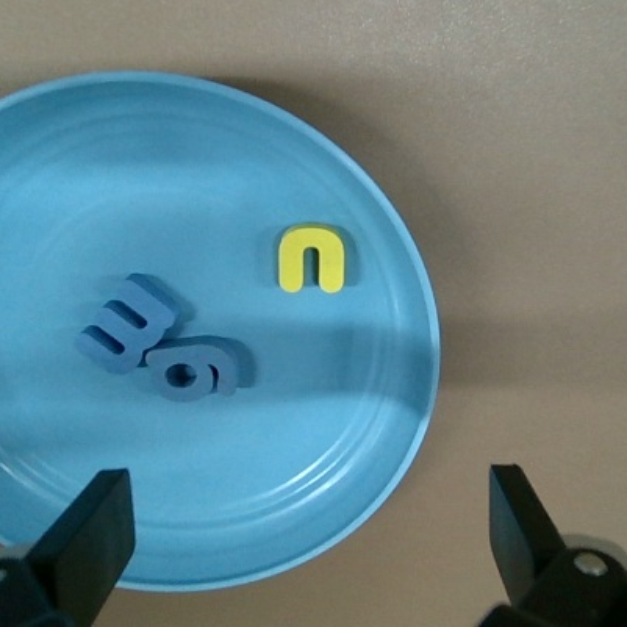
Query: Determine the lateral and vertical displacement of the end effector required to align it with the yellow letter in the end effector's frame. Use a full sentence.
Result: To aim the arm at the yellow letter, jog it 0 mm right and 60 mm up.
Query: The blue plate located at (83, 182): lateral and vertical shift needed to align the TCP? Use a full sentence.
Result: The lateral and vertical move bringing the gripper in line with the blue plate is 82 mm left and 79 mm up.
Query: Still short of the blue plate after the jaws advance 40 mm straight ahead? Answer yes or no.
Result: yes
